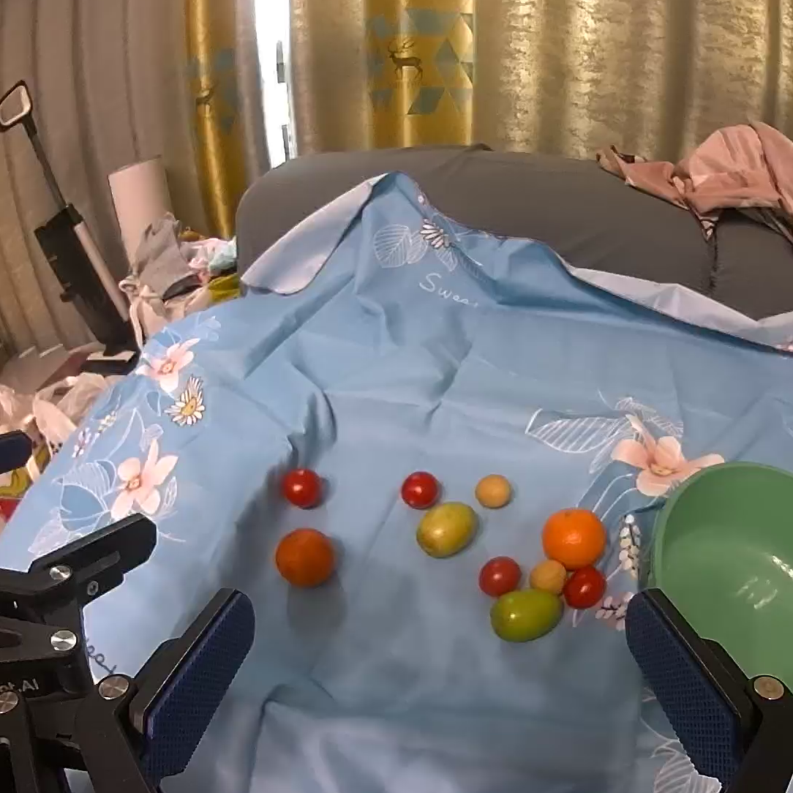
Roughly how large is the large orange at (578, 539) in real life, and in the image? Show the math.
True span ≈ 4.4 cm
Edge pixels: (542, 539), (606, 539)
Span in the image = 606 - 542 = 64 px
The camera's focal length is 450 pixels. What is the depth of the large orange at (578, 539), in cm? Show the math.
Distance = focal length × true span / span in the image = 450 × 4.4 / 64 = 30.9 cm
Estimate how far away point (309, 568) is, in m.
0.285
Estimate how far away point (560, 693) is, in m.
0.236
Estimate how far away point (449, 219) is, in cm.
51.4
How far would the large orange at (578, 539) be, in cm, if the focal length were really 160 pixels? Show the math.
Distance = focal length × true span / span in the image = 160 × 4.4 / 64 = 11.0 cm
